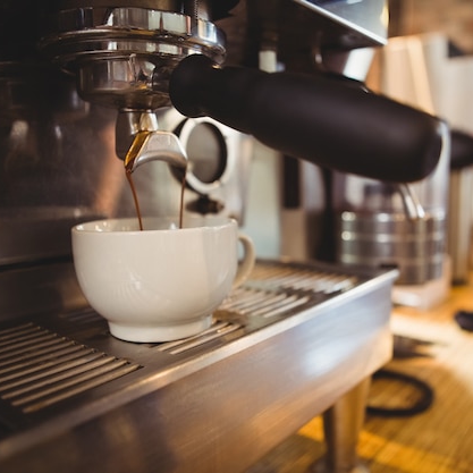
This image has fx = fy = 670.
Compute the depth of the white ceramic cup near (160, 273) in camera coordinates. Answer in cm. 35.7
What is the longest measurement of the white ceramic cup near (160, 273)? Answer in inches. 3.8
